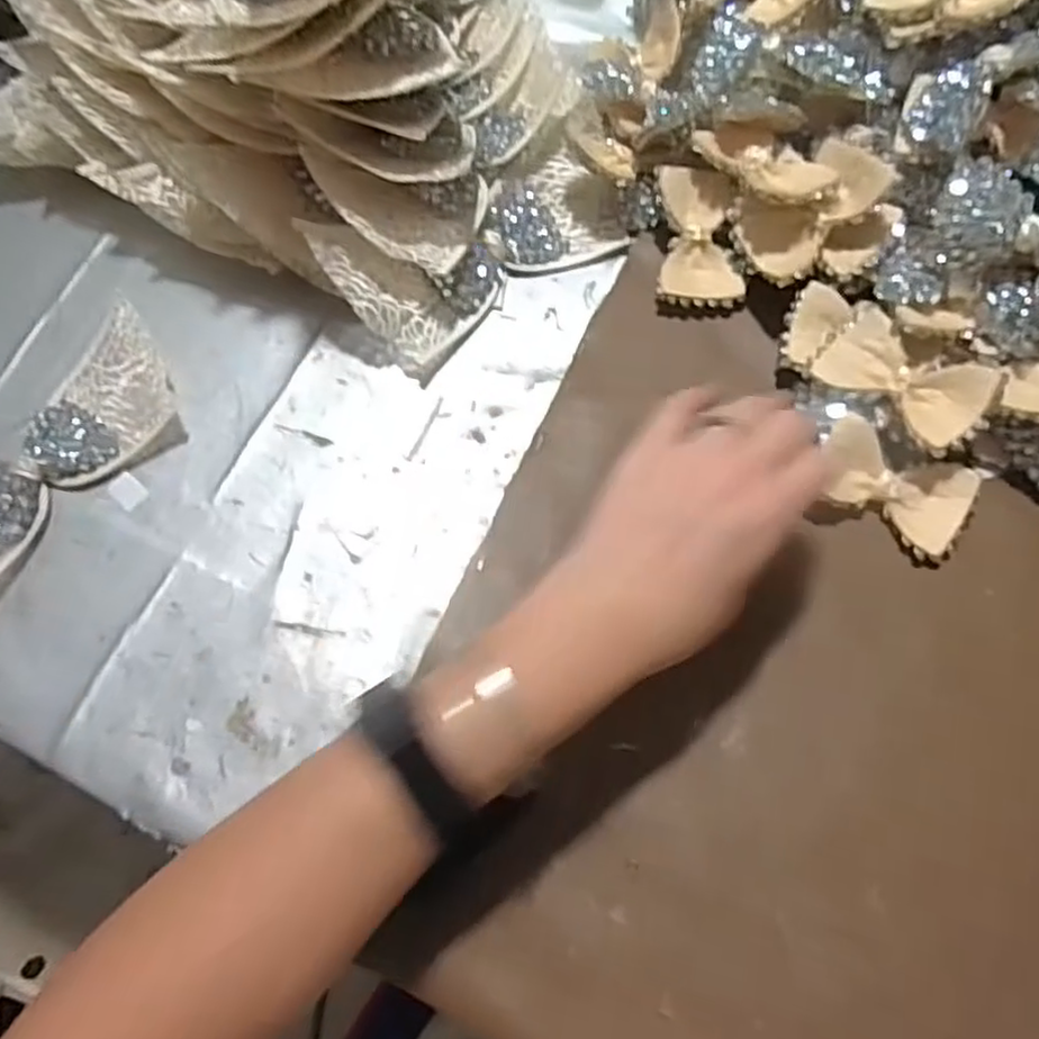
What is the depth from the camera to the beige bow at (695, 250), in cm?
47.1
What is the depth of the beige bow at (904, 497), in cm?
41.0
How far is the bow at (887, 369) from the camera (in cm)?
41.1
